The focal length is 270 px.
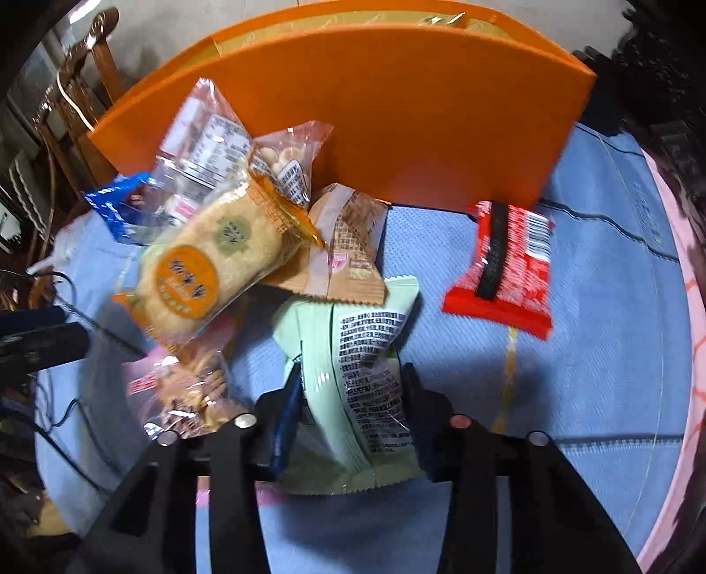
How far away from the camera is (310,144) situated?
117mm

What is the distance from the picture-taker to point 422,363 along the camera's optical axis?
0.433 ft

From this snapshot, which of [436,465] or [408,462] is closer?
[436,465]

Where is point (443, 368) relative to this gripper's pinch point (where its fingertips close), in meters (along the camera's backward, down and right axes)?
(0.000, -0.002, 0.044)

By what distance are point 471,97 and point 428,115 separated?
2.3 cm

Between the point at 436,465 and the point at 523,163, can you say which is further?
the point at 523,163

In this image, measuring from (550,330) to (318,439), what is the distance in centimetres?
13.4

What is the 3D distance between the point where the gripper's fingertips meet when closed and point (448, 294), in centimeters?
6.3

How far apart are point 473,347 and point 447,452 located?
0.077 m

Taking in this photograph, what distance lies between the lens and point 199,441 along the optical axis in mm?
68

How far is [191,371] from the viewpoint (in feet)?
0.380

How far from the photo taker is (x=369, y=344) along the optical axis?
107 millimetres

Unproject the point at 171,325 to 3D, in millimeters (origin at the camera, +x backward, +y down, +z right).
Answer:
(-100, 11, -81)

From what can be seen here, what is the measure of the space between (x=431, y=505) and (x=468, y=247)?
0.146m

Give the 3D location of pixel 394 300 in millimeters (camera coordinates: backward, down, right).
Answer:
(-114, 0, 17)

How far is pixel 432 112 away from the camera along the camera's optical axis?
0.097 metres

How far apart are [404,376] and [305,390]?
41 millimetres

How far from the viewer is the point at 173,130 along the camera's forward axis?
0.301 feet

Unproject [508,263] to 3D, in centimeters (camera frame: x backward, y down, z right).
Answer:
(-12.1, -1.8, 7.8)

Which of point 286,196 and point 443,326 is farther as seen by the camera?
point 443,326

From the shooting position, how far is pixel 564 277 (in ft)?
0.443

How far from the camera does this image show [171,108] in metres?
0.100

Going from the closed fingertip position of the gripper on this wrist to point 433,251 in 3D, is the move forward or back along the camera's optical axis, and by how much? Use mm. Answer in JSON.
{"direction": "forward", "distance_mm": 24}

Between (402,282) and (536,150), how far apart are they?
98mm

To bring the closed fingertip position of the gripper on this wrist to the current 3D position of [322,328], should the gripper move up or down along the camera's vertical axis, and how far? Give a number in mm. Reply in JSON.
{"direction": "up", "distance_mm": 25}
